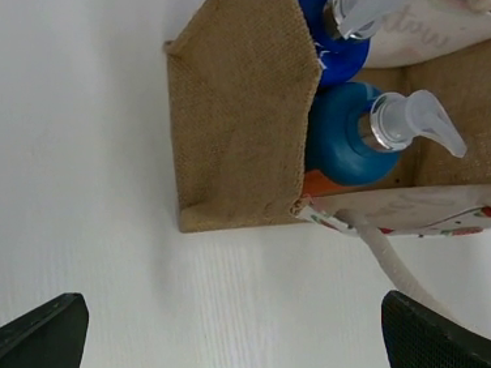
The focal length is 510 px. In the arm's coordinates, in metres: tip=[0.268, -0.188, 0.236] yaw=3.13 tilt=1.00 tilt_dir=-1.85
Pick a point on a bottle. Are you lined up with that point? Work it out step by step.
Bottle: at (363, 127)
Where the gripper would land if lowered vertically: (112, 289)
Error right in the picture ≈ 0.095 m
Error up in the picture ≈ 0.081 m
Picture right, in the arm's axes = (cos(yaw), sin(yaw)) = (cos(3.13), sin(3.13)) = (-1.000, 0.012)
Picture up, in the arm's axes = (-sin(yaw), cos(yaw)) = (-0.012, -1.000)
Move = error right × picture right + error up × picture up = 0.095 × (-1.000, 0.012) + 0.081 × (-0.012, -1.000) = (-0.096, -0.080) m
New position = tip + move = (0.268, -0.188) + (-0.096, -0.080) = (0.172, -0.268) m
Length of the move = √((-0.096)² + (-0.080)²) = 0.125 m
Lined up (within 0.02 m)? 0.125 ≥ 0.02, so no
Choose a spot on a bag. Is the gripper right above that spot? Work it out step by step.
Bag: at (447, 16)
Where the gripper would land if lowered vertically: (112, 289)
Error right in the picture ≈ 0.189 m
Error up in the picture ≈ 0.175 m
Picture right, in the arm's axes = (cos(yaw), sin(yaw)) = (cos(3.13), sin(3.13)) = (-1.000, 0.012)
Picture up, in the arm's axes = (-sin(yaw), cos(yaw)) = (-0.012, -1.000)
Move = error right × picture right + error up × picture up = 0.189 × (-1.000, 0.012) + 0.175 × (-0.012, -1.000) = (-0.191, -0.173) m
New position = tip + move = (0.268, -0.188) + (-0.191, -0.173) = (0.077, -0.361) m
Length of the move = √((-0.191)² + (-0.173)²) = 0.258 m
Lined up (within 0.02 m)? 0.258 ≥ 0.02, so no
